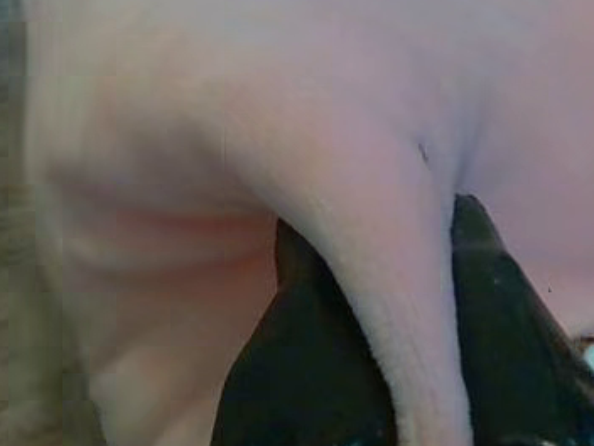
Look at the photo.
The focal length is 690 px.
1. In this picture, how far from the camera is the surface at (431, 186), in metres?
0.068
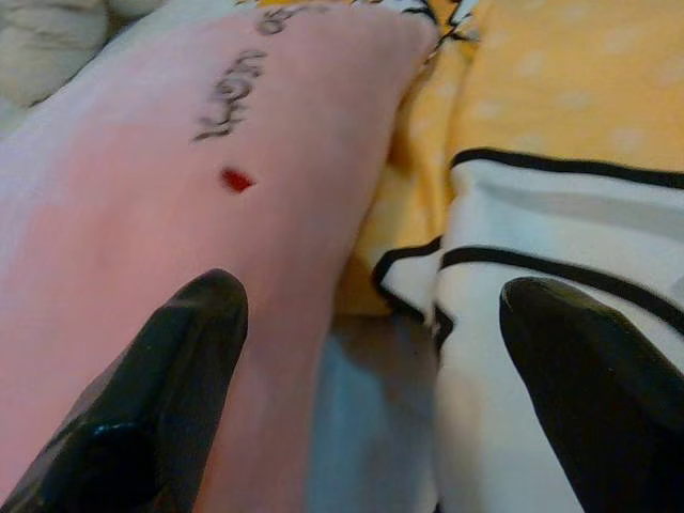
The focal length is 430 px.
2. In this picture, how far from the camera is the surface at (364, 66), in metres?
0.211
